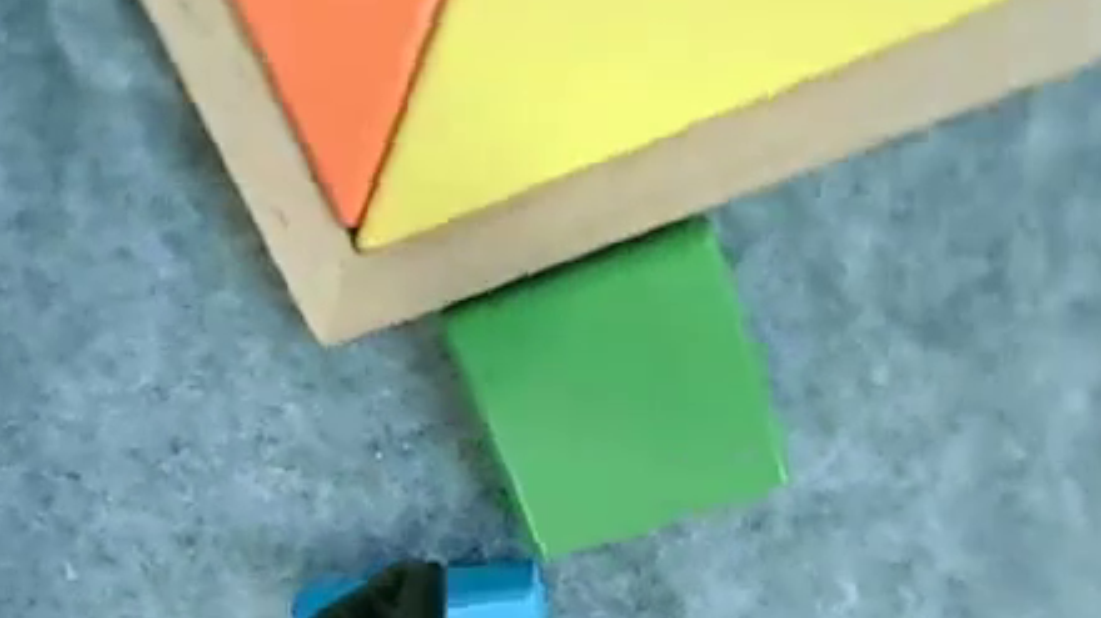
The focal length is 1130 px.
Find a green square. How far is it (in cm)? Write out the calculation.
Position in the image: (614, 369)
Endpoints: (496, 443), (754, 347)
Apparent span = sqrt((754 - 496)^2 + (443 - 347)^2) = 275 px
Physical span: about 3.4 cm
Distance = focal length * physical span / apparent span = 1130 * 3.4 / 275 = 14.0 cm
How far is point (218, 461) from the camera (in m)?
0.154
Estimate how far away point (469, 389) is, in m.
0.140
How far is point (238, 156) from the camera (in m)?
0.128
